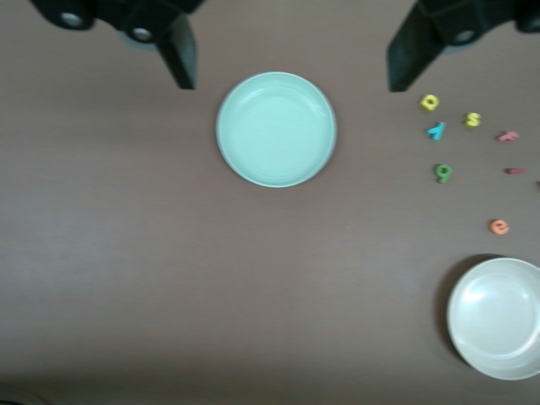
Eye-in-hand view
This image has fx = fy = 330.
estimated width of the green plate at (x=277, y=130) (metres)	0.200
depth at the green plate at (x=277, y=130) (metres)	0.566
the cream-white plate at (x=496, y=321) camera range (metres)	0.558
